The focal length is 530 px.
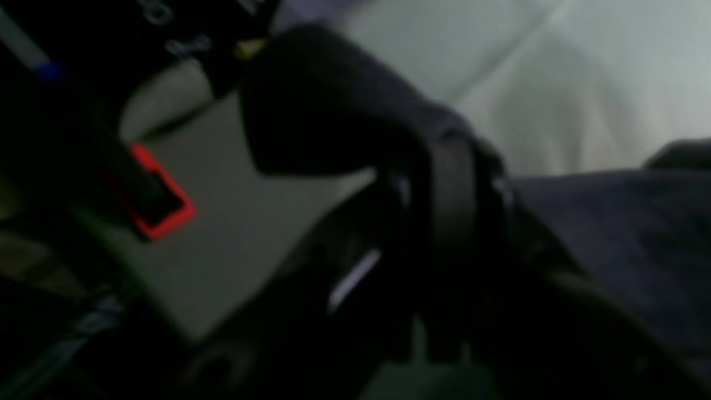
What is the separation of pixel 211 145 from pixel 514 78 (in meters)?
0.20

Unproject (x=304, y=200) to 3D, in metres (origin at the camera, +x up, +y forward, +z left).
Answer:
(-0.001, 0.317, 0.028)

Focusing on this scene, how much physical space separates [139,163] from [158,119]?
0.05 m

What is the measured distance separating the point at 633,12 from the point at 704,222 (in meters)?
0.20

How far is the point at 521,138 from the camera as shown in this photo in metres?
0.34

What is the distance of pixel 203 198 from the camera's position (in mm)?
316

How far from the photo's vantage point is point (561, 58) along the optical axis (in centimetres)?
36.4

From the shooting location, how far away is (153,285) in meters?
0.30

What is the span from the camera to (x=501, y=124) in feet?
1.12

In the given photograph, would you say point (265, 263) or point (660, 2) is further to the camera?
point (660, 2)

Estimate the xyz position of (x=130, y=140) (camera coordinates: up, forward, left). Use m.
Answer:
(0.035, 0.332, 0.130)

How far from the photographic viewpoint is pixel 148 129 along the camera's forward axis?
0.34m

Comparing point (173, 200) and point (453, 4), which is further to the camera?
point (453, 4)

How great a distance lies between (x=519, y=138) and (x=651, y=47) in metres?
0.14

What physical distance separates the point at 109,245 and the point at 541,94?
0.28 meters

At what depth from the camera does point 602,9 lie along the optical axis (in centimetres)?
38.3

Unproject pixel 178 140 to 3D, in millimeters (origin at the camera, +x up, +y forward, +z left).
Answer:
(35, 330, 102)

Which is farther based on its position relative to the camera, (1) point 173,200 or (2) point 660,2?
(2) point 660,2

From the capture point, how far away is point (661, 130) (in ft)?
1.12

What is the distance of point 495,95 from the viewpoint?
1.147 ft

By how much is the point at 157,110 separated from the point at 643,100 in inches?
12.79
